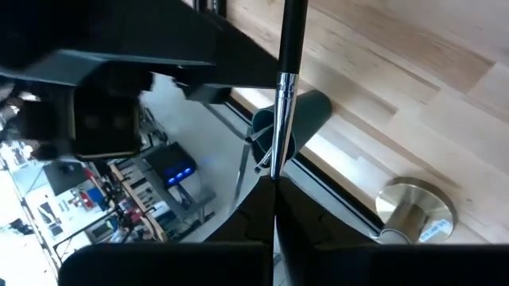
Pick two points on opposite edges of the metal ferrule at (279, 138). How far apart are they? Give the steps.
Physical size ≈ 4.0 cm
Endpoints: (274, 179), (288, 73)
Size in the image = √((288 − 274)² + (179 − 73)²) = 107 px
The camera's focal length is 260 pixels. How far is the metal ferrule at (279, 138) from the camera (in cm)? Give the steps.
Distance from the camera = focal length × physical size / size in the image = 260 × 4.0 / 107 = 9.7 cm
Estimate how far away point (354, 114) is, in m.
0.369
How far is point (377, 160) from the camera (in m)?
0.378
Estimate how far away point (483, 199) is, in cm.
29.6
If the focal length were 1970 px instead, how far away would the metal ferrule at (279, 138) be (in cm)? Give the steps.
Distance from the camera = focal length × physical size / size in the image = 1970 × 4.0 / 107 = 73.6 cm
